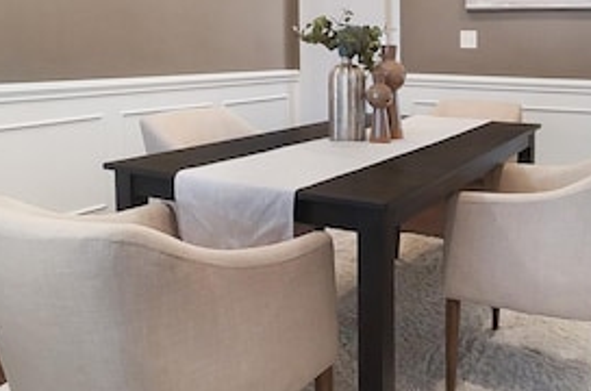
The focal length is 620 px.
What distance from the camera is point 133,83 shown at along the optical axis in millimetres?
3616

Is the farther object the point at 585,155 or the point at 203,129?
the point at 585,155

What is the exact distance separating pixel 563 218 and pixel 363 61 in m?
0.97

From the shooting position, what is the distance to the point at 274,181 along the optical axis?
1.79 metres

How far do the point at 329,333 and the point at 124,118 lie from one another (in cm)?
241

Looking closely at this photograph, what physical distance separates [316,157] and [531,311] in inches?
32.7

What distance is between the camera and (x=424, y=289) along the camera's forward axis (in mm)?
2905

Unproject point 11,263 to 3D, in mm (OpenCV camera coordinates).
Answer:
(-482, 106, 1185)

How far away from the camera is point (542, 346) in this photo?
237cm

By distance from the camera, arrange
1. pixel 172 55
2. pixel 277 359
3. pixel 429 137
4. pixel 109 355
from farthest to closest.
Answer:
1. pixel 172 55
2. pixel 429 137
3. pixel 277 359
4. pixel 109 355

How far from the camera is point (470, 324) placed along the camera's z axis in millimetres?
2581

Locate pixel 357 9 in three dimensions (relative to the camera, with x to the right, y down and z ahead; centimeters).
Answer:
(60, -178, 571)

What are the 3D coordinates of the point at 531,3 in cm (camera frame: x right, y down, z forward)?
(157, -128, 385)

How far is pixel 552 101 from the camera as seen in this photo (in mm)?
3920

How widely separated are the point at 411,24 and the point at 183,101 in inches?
67.5

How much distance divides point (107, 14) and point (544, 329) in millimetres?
2702

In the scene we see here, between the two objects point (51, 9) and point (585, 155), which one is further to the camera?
point (585, 155)

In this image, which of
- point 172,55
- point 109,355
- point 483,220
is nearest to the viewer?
point 109,355

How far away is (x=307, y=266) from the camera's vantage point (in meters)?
1.50

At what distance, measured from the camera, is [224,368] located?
1.32 metres

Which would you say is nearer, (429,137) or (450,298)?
(450,298)

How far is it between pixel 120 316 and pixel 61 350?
0.54ft

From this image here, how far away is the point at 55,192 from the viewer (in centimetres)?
336
